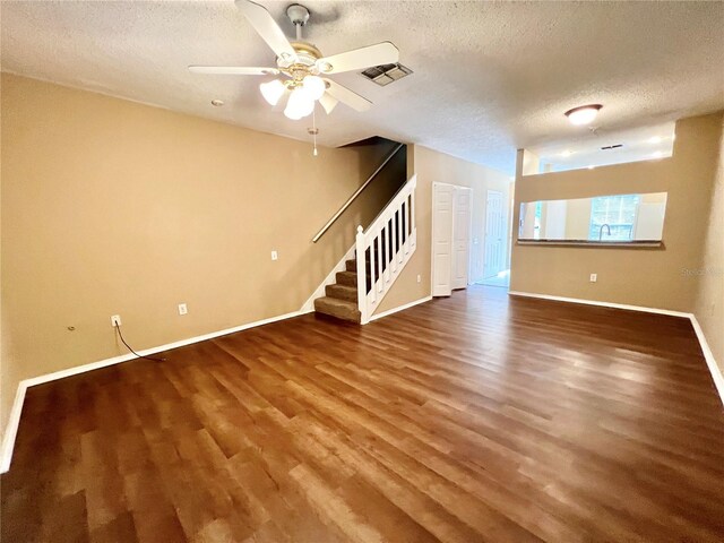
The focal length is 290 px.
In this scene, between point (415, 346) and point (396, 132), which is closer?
point (415, 346)

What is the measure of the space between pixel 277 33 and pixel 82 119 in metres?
2.34

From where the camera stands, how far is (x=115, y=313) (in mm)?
2785

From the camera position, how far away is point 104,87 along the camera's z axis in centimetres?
247

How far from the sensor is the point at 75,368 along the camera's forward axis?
2.62m

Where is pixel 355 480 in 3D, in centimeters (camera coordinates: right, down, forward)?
(-3, 106, 146)

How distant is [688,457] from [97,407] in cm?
377

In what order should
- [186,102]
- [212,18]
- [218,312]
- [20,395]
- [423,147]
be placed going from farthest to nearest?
[423,147]
[218,312]
[186,102]
[20,395]
[212,18]

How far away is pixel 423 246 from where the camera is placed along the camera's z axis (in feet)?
15.5

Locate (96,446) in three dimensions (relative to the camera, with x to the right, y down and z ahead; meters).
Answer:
(-1.62, 1.07, 1.75)

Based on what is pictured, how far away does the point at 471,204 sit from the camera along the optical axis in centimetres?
562

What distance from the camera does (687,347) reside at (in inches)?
111

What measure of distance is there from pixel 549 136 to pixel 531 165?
3.35 feet

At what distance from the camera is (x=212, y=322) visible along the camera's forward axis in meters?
3.44

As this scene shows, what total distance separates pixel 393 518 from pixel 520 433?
3.19 feet

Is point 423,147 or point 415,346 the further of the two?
point 423,147

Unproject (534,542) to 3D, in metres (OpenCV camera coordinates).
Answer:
(0.69, 1.09, 1.15)

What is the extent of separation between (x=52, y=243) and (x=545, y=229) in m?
7.10

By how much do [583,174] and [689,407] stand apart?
3.58 meters

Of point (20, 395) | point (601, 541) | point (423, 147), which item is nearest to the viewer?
point (601, 541)

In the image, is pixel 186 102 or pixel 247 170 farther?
pixel 247 170

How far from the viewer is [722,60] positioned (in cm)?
213

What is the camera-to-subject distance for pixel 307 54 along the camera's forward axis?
1.61 m
